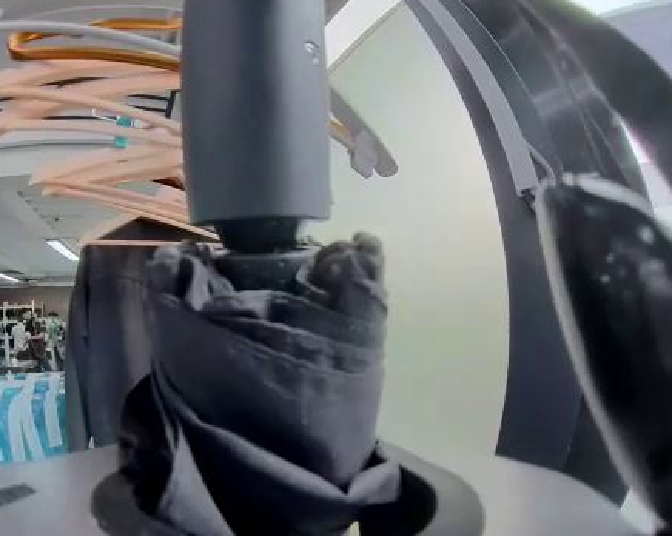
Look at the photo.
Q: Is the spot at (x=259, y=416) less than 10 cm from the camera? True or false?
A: True
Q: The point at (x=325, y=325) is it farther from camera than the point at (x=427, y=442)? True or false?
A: False
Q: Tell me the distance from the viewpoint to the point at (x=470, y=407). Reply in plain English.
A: The depth is 29.0 cm.
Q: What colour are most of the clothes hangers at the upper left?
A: Most of the hangers are a pale peachy pink.
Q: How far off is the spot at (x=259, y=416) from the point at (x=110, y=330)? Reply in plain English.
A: approx 54.7 cm
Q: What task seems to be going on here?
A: Handling a piece of clothing
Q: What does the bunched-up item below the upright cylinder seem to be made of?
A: Fabric
